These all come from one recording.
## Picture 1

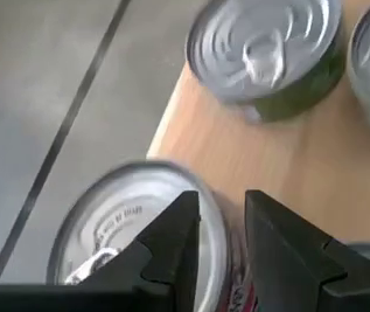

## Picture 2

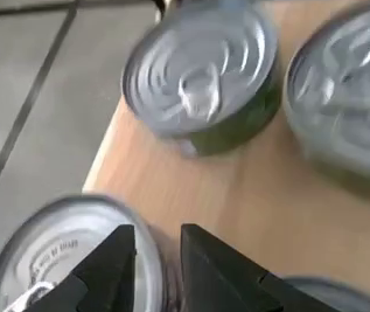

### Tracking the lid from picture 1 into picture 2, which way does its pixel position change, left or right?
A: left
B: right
A

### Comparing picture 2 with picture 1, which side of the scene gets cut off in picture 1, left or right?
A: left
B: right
B

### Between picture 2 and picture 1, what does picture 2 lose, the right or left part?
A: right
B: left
B

